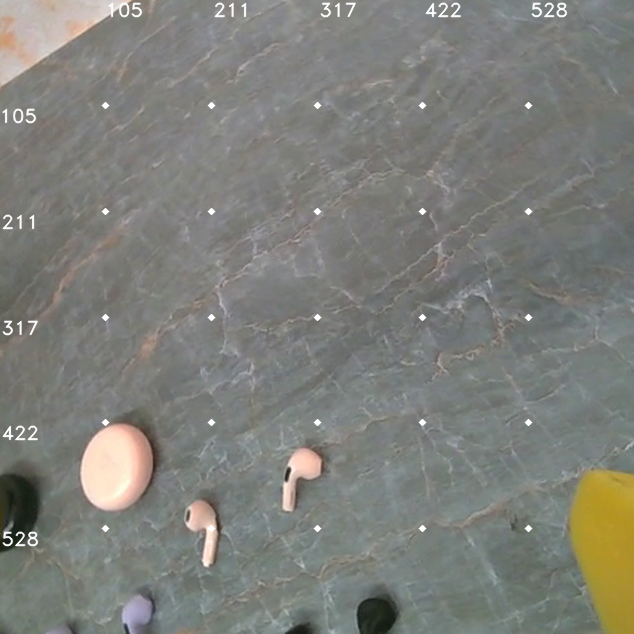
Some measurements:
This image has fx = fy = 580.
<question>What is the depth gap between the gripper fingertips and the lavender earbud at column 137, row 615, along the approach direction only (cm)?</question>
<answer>around 12.9 cm</answer>
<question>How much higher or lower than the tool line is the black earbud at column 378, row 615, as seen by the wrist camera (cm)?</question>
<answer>down by 16.7 cm</answer>
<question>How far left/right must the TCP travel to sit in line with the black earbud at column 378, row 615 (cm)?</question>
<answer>right by 4.2 cm</answer>
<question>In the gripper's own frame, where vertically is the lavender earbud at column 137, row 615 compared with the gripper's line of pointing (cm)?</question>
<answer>down by 22.4 cm</answer>
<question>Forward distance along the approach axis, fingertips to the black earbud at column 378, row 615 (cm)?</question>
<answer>around 9.1 cm</answer>
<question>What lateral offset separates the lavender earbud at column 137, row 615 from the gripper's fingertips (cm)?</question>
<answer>left by 7.7 cm</answer>
